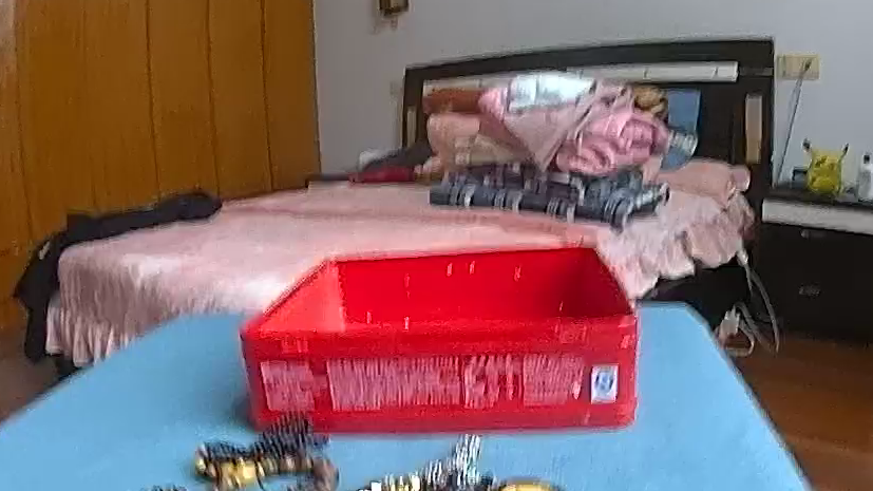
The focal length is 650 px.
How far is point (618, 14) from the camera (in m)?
2.465
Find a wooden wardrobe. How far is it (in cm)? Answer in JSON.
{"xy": [127, 2], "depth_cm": 268.5}
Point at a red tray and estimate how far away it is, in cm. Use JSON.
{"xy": [514, 336], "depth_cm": 37.1}
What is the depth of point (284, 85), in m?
3.587
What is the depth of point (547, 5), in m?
2.659
